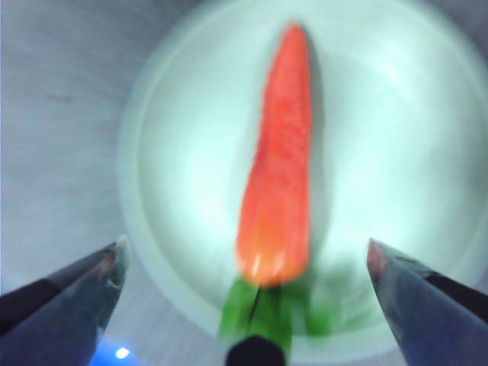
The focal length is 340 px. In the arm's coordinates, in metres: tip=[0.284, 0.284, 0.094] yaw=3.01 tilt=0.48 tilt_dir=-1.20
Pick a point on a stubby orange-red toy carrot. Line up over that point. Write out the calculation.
Stubby orange-red toy carrot: at (271, 245)
Where the gripper would land: (269, 236)
Error right in the picture: about 0.002 m
Error up in the picture: about -0.005 m
Picture right, in the arm's axes = (cos(yaw), sin(yaw)) = (cos(3.01), sin(3.01)) = (-0.991, 0.131)
Picture up, in the arm's axes = (-sin(yaw), cos(yaw)) = (-0.131, -0.991)
Move = error right * picture right + error up * picture up = 0.002 * (-0.991, 0.131) + (-0.005) * (-0.131, -0.991) = (-0.001, 0.005) m
Target = tip + move = (0.284, 0.284) + (-0.001, 0.005) = (0.283, 0.289) m
Distance to move = sqrt((-0.001)^2 + 0.005^2) = 0.005 m
Lined up already (within 0.02 m)? 0.005 < 0.02, so yes
